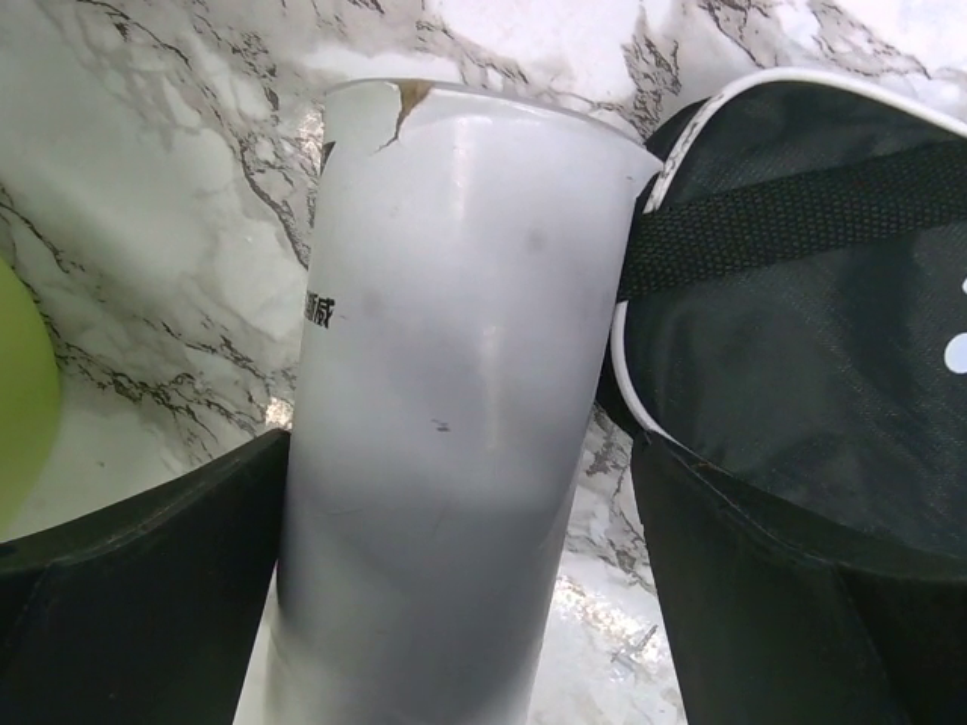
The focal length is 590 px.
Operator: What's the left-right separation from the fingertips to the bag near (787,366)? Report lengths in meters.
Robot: Right: 0.082 m
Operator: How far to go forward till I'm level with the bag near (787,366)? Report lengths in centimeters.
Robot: About 1.4 cm
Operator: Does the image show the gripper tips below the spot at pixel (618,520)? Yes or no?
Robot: No
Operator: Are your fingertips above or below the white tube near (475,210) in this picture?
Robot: Below
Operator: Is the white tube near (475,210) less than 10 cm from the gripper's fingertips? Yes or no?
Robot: Yes
